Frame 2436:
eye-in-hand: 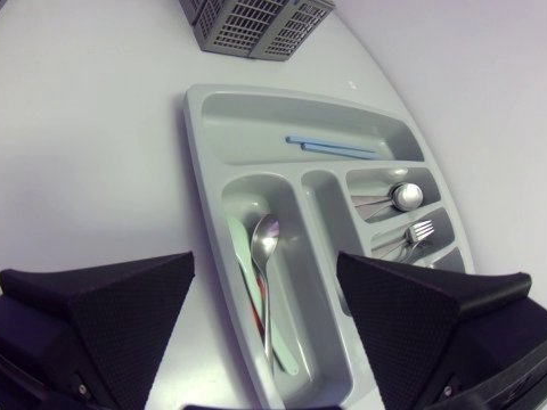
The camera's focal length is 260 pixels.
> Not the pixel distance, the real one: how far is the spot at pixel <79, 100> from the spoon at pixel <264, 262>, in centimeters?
20.9
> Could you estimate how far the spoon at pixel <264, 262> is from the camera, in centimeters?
19.6
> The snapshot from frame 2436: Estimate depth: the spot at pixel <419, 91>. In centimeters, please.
57.7
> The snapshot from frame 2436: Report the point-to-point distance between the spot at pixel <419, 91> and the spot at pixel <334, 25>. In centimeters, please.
30.7
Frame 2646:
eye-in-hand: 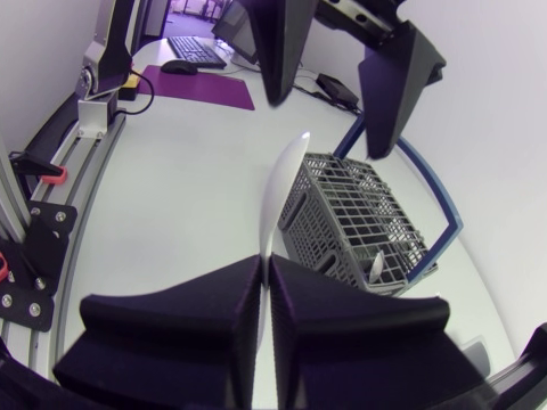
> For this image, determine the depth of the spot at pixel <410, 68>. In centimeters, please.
9.8
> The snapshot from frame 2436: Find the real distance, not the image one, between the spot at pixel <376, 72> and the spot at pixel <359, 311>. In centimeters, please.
69.0
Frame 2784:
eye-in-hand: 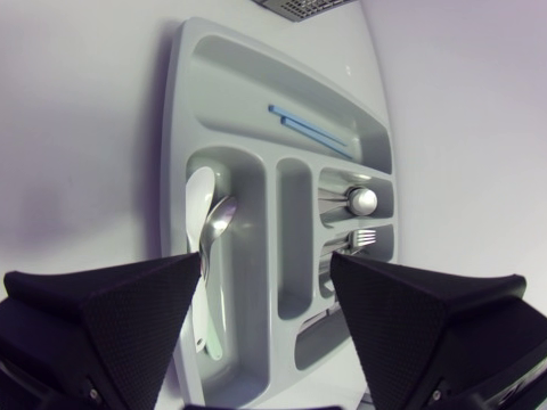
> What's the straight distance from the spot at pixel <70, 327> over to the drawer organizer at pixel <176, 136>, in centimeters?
11.2
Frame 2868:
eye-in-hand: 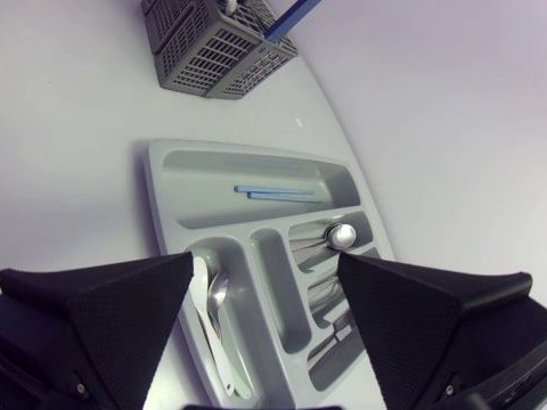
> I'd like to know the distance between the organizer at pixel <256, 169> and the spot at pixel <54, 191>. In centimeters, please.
22.8
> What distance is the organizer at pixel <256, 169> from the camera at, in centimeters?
31.6
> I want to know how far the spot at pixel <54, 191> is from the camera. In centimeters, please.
14.4
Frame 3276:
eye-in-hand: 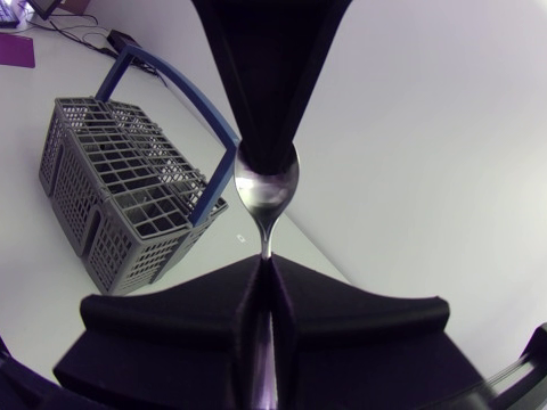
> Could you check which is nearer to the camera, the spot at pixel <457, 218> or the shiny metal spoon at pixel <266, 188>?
shiny metal spoon at pixel <266, 188>
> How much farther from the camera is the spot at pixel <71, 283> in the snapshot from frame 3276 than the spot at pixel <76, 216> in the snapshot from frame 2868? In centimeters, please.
5.1
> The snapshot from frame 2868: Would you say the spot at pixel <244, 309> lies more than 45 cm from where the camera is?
No.
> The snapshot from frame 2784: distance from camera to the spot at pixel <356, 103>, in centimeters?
28.2
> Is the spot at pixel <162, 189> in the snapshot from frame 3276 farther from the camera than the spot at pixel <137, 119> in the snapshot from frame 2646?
No.
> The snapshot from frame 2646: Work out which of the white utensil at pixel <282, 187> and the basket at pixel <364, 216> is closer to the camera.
white utensil
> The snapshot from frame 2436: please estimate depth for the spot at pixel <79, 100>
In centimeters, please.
16.2
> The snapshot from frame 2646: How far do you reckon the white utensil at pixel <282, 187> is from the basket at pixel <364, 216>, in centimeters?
23.3
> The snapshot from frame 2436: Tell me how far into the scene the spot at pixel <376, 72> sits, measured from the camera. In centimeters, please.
59.5
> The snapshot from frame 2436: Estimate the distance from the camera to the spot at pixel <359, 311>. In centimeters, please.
8.6
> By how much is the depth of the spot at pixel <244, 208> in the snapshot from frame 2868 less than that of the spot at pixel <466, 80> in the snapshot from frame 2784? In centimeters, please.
18.0
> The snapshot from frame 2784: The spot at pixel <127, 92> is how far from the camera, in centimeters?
13.3
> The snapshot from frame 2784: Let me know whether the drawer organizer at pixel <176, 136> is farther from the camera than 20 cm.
No.
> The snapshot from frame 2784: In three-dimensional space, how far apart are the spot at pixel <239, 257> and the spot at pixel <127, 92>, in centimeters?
13.7
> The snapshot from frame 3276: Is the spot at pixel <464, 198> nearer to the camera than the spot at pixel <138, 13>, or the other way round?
spot at pixel <464, 198>
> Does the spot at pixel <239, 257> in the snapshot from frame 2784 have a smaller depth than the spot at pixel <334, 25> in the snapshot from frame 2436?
Yes.
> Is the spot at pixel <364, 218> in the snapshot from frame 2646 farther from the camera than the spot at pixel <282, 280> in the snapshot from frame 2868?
Yes.
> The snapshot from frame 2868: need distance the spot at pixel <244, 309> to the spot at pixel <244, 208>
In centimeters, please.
11.8
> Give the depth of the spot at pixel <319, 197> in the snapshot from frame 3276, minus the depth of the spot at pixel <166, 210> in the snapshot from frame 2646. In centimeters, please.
36.1
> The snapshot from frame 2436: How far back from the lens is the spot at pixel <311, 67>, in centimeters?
38.7
